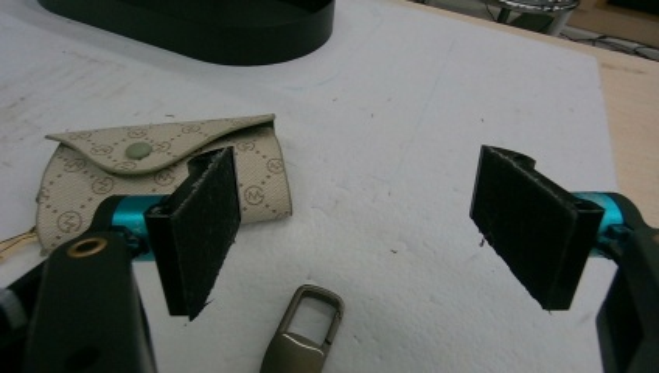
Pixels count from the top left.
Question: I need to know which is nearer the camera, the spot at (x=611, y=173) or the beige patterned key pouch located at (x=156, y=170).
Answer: the beige patterned key pouch located at (x=156, y=170)

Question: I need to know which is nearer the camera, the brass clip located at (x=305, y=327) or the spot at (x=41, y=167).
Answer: the brass clip located at (x=305, y=327)

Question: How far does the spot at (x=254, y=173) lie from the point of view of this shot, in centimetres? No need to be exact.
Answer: approx. 15cm

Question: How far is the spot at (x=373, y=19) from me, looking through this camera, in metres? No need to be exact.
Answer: approx. 0.33m

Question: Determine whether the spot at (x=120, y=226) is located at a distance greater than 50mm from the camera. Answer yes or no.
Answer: yes

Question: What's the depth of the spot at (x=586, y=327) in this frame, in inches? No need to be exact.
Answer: approx. 6in

